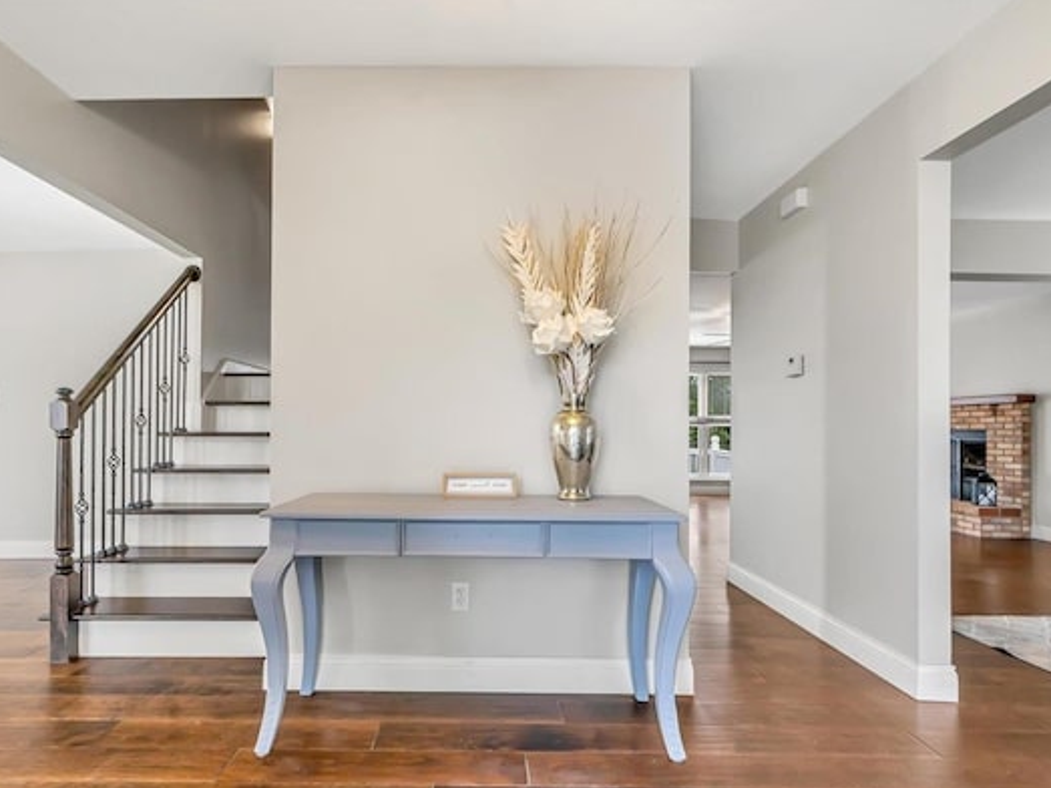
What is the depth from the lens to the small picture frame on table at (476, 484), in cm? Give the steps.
Edge pixels: (442, 485), (519, 485)
Actual span across the line of sight ≈ 29.1 cm
Span in pixels = 519 - 442 = 77 px
Focal length ≈ 680 px
Distance from the camera = focal length * actual span / span in pixels = 680 * 29.1 / 77 = 257.0 cm
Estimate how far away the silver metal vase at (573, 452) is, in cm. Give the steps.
Edge pixels: (573, 403), (573, 501)
Actual span across the line of sight ≈ 35.4 cm
Span in pixels = 501 - 403 = 98 px
Distance from the camera = focal length * actual span / span in pixels = 680 * 35.4 / 98 = 245.6 cm
